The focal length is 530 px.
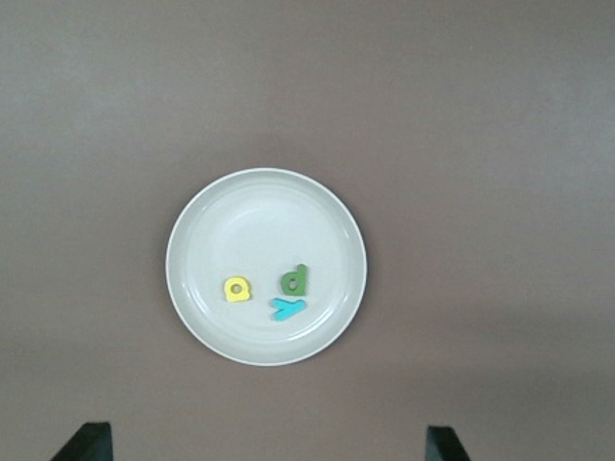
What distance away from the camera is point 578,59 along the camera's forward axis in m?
0.528

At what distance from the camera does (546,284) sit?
1.801 ft

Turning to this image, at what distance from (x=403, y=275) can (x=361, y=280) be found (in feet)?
0.168

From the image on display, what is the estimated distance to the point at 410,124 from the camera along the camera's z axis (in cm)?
53.5

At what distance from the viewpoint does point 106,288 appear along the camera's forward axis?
0.554m

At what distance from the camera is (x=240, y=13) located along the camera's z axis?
52.7 cm

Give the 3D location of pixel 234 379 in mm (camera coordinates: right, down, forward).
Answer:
(-77, 158, 562)

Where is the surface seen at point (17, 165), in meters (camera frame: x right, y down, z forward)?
(-0.297, -0.066, 0.543)

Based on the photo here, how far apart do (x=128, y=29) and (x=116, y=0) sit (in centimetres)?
3.0

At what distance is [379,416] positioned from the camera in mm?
563

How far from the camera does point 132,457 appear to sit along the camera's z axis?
0.571 meters

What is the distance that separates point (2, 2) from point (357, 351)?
19.75 inches

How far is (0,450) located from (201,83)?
17.81 inches

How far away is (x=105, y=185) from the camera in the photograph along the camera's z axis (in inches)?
21.41

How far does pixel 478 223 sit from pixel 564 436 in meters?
0.252

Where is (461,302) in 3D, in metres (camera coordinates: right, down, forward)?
(0.160, 0.075, 0.551)

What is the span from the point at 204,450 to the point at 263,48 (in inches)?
16.75

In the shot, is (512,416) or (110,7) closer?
(110,7)

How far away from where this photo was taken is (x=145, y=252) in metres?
0.550
